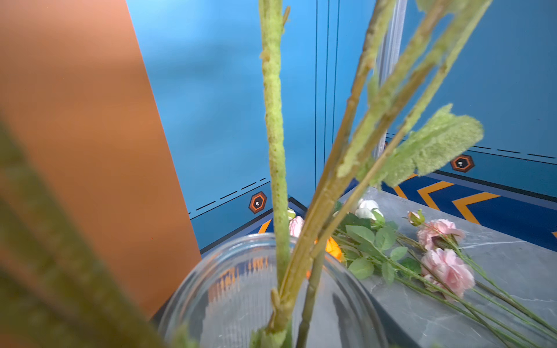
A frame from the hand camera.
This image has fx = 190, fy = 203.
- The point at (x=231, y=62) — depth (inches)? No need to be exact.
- Depth: 12 inches.
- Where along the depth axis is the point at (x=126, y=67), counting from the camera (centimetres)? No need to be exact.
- Roughly 23 centimetres.
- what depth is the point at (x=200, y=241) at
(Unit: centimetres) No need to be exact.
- Estimated at 35 centimetres.
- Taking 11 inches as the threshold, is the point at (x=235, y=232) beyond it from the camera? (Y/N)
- Y
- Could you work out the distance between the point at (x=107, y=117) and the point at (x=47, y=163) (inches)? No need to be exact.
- I get 3 inches.
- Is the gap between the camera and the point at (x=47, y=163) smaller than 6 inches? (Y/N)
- N
